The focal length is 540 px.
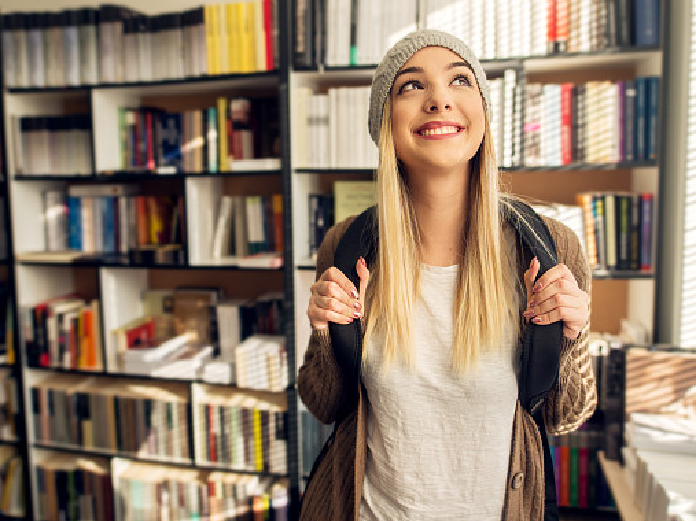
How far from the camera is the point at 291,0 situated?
1.96 m

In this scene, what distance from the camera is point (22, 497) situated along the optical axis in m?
2.46

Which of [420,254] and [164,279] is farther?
[164,279]

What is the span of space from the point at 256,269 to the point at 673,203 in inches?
59.8

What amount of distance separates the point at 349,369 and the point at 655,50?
153 cm

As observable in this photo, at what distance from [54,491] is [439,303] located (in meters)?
2.21

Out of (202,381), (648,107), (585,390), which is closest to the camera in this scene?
(585,390)

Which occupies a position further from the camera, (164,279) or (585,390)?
(164,279)

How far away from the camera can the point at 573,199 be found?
7.24 feet

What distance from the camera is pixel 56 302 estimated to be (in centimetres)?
238

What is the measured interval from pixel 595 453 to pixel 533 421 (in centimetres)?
111

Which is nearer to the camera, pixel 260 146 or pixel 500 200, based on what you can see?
pixel 500 200

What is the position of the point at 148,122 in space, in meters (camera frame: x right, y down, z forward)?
(-0.85, -0.59, 2.21)

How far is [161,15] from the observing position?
6.83 feet

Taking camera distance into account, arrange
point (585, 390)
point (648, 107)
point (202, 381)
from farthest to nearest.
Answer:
point (202, 381) > point (648, 107) > point (585, 390)

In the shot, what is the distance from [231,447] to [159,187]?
1.21m

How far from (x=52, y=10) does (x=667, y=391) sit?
10.1 feet

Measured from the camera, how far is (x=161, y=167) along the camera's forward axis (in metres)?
2.15

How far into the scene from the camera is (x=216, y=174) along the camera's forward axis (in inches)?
83.0

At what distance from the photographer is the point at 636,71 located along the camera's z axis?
6.89ft

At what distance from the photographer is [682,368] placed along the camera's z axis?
5.52 feet

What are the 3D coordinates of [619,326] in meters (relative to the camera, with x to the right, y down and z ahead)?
(1.08, 0.26, 2.26)

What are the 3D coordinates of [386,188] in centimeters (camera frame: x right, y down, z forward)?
(7, -15, 109)
